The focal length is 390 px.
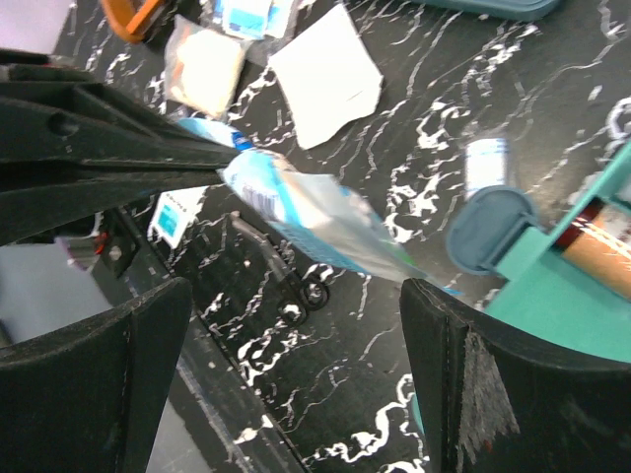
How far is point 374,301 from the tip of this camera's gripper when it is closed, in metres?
0.217

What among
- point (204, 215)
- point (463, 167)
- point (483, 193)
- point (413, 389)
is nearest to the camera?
point (483, 193)

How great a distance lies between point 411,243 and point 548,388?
0.281 metres

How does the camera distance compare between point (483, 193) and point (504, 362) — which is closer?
point (504, 362)

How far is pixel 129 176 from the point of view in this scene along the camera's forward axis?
16.0 centimetres

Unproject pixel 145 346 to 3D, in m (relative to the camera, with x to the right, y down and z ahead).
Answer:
(-0.047, 0.029, 0.106)

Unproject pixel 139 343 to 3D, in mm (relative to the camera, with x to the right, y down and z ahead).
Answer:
(-47, 27, 103)

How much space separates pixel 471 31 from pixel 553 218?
6.31 inches

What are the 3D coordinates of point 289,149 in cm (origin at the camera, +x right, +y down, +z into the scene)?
(-2.7, -9.2, 39.4)

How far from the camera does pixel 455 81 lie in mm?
313

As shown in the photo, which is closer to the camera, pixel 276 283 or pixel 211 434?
pixel 276 283

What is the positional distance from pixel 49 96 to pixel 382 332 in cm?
29.4

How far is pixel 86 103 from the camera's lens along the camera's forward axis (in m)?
0.169

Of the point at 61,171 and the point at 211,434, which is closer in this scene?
the point at 61,171

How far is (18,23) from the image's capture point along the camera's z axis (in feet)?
1.948

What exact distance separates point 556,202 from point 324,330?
0.227 meters

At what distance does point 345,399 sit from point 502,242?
0.240 m

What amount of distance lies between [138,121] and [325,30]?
0.801ft

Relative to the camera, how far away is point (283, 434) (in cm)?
40.9

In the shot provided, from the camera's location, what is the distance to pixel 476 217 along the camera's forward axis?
198mm

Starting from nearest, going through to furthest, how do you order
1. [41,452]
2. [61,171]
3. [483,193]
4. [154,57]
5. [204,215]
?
1. [41,452]
2. [61,171]
3. [483,193]
4. [204,215]
5. [154,57]

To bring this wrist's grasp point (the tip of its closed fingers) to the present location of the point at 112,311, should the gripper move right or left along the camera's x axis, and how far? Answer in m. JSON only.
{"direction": "left", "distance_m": 0.046}

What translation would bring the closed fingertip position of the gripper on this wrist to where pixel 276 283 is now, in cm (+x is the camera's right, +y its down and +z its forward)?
(-3.3, 2.8, 25.7)

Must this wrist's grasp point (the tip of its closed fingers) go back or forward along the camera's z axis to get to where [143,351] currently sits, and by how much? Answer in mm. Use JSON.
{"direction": "back", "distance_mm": 44}

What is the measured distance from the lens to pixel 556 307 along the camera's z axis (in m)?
0.281

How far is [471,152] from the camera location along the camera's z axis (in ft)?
0.939

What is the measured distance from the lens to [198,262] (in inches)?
18.24
